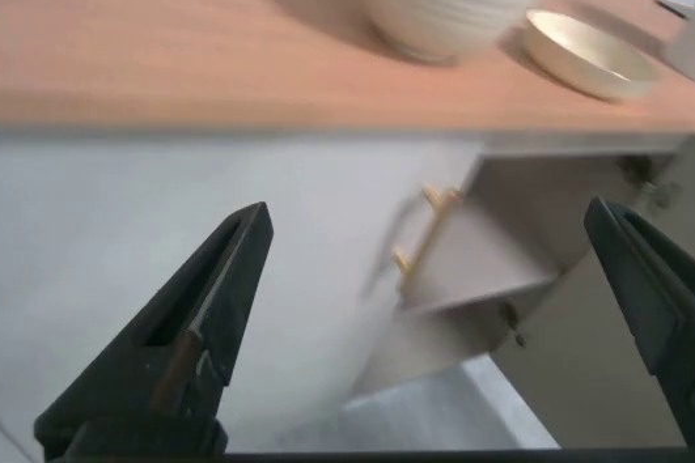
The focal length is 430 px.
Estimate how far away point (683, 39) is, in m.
0.59
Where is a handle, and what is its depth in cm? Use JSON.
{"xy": [445, 200], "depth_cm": 37.7}
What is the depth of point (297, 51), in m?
0.26
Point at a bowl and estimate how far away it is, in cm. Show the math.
Position in the image: (593, 71)
Endpoints: (527, 28), (648, 89)
Apparent span = sqrt((648 - 527)^2 + (89 - 28)^2) = 136 px
Physical span ≈ 12.9 cm
Depth = focal length * physical span / apparent span = 430 * 12.9 / 136 = 40.8 cm
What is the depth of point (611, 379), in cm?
75.1
